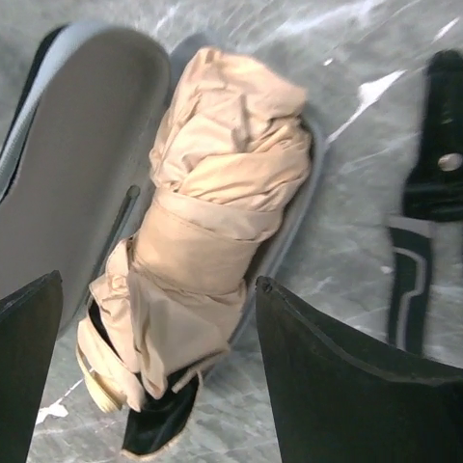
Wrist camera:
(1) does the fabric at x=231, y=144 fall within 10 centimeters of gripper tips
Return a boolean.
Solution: True
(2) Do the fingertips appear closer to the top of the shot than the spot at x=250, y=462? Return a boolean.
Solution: True
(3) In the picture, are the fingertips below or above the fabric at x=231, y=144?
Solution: Below
